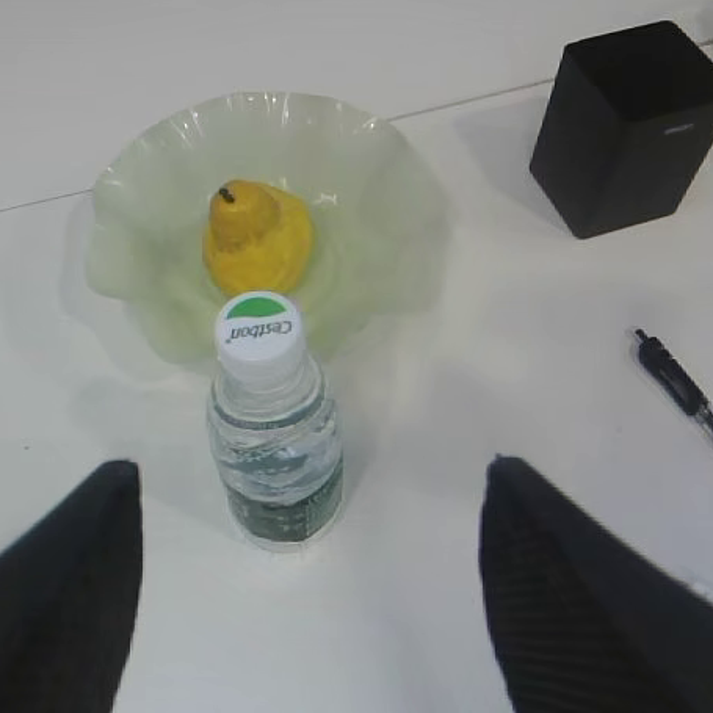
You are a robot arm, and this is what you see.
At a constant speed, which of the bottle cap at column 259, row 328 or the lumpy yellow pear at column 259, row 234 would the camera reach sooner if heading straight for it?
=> The bottle cap.
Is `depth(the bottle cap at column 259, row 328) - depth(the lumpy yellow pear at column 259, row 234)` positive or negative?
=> Negative.
